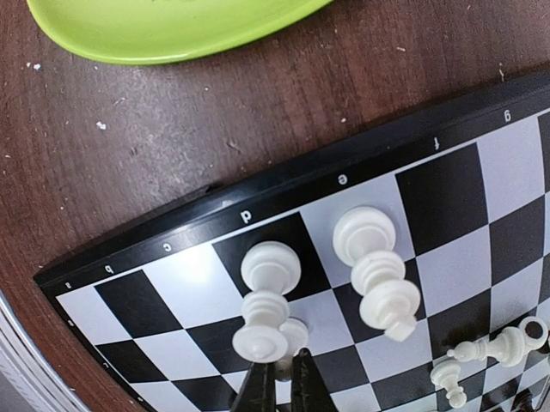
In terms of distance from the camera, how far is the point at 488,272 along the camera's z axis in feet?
0.31

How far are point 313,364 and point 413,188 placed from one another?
0.204ft

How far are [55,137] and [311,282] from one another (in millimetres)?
125

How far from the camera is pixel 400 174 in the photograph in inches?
3.31

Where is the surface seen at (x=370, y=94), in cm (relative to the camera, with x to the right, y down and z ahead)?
(3.1, -3.7, 9.2)

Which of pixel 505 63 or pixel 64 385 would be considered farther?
pixel 64 385

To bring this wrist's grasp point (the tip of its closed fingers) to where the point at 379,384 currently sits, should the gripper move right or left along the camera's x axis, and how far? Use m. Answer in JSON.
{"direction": "right", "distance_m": 0.046}

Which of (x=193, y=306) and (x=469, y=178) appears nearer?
(x=469, y=178)

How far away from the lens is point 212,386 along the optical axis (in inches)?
4.80

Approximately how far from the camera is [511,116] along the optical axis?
0.245 feet

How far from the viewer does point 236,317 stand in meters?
0.10

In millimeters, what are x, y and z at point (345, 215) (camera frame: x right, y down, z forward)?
(20, 3, 87)

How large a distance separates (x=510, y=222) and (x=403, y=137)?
0.191 ft

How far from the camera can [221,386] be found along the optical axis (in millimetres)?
121

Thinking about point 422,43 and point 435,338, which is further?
point 435,338

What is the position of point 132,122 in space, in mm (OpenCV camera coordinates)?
(-56, -31, 99)

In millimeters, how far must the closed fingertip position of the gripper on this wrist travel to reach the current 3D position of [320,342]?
22

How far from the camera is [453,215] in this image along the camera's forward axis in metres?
0.09

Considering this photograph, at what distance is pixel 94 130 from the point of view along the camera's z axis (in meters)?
0.10

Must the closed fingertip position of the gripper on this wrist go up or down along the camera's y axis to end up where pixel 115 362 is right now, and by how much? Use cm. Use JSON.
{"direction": "down", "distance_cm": 3.1}

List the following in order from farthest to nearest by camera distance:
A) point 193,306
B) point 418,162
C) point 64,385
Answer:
1. point 64,385
2. point 193,306
3. point 418,162

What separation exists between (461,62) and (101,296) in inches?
6.86

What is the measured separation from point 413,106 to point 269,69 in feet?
0.17

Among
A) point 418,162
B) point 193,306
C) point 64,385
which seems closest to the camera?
point 418,162

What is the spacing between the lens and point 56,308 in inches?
4.48

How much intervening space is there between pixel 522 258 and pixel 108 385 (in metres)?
0.26

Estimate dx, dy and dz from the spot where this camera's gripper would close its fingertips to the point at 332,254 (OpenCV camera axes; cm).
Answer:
(1.6, -3.8, 0.2)
